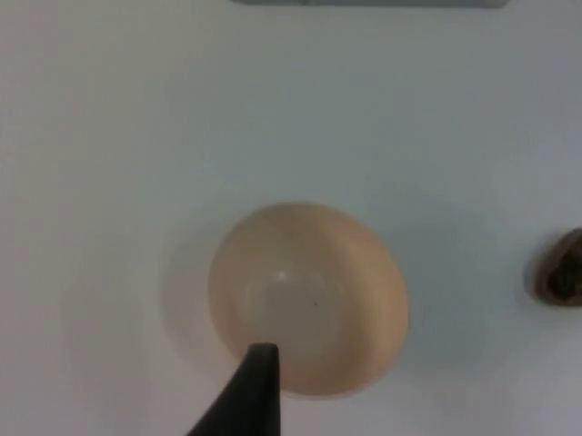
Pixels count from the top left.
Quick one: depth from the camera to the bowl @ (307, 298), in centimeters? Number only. 45.6
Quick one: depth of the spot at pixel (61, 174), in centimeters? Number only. 45.9
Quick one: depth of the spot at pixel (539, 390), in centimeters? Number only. 47.4
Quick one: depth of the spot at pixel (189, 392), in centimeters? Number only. 40.3
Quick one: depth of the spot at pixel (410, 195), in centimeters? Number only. 53.8
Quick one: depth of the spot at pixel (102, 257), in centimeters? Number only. 43.4
